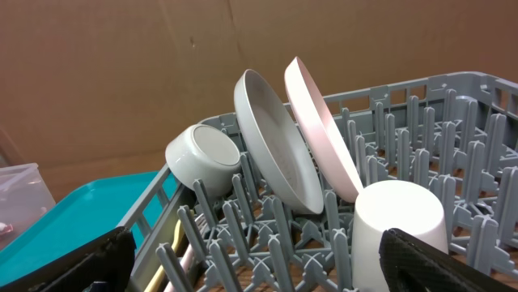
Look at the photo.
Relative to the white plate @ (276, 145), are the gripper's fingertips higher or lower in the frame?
lower

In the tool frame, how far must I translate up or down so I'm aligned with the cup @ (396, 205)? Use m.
down 0.045 metres

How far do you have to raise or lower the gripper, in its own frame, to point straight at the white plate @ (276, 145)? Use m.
down 0.068 metres

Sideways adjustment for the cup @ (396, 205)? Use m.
right 0.099 metres

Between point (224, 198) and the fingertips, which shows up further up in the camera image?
point (224, 198)

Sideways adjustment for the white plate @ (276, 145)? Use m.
right 0.023 metres

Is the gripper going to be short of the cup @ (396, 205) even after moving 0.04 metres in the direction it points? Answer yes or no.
yes

